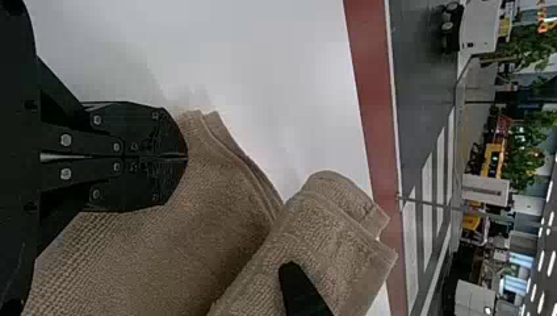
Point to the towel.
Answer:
(197,217)

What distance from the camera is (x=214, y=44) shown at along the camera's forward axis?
235 mm

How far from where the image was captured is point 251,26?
25.9 cm

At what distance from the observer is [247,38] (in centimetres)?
25.8
